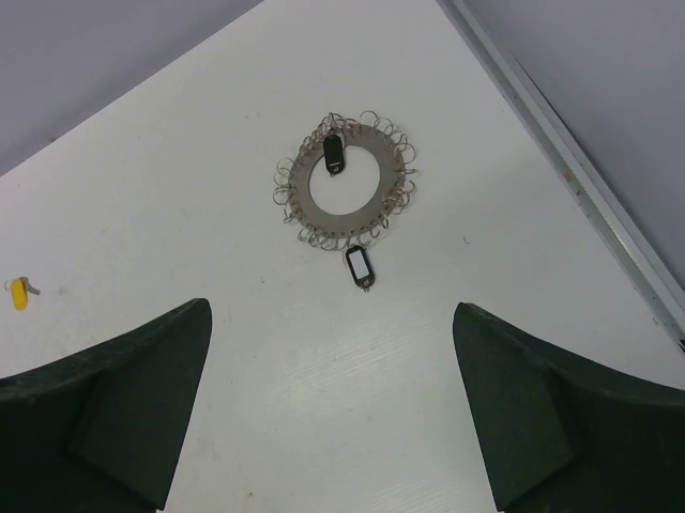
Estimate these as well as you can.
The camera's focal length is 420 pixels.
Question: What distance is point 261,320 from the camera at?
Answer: The range from the camera to point 261,320 is 18.6 inches.

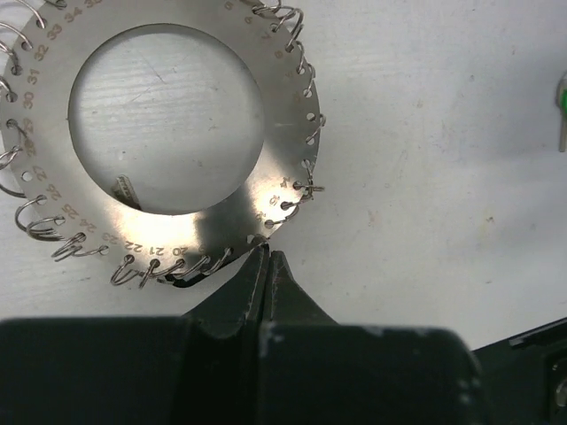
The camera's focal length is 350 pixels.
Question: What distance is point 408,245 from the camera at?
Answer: The range from the camera to point 408,245 is 9.2 inches.

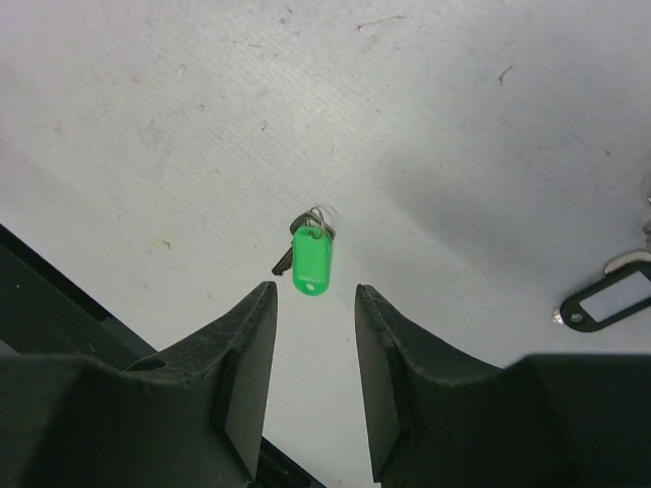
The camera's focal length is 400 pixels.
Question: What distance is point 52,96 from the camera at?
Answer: The range from the camera to point 52,96 is 9.8 inches.

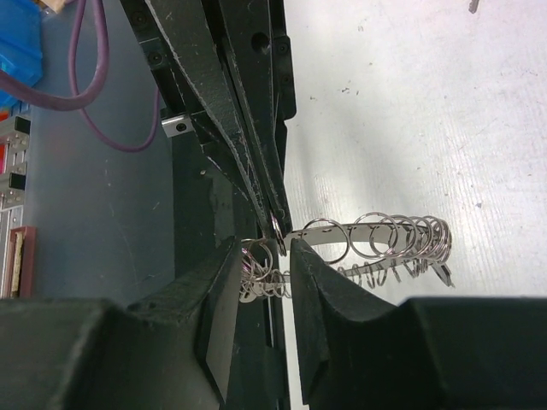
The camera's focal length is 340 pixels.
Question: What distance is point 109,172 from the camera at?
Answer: The range from the camera to point 109,172 is 22.2 inches.

